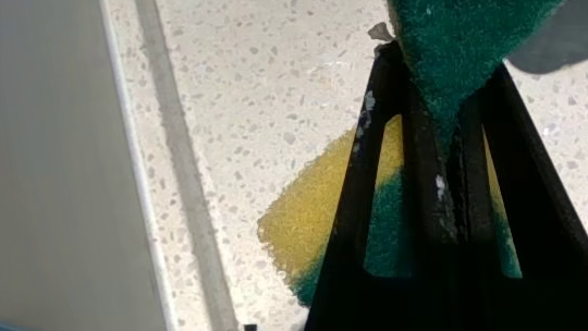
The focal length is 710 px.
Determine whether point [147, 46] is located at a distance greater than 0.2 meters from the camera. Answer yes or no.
Yes.
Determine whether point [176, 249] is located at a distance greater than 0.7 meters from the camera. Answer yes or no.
No.
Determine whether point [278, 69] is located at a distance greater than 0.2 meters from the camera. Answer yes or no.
Yes.
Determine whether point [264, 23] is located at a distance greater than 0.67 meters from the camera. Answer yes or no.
No.
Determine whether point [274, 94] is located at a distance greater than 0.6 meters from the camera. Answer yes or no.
No.
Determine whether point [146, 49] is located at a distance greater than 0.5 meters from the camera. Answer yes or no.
No.
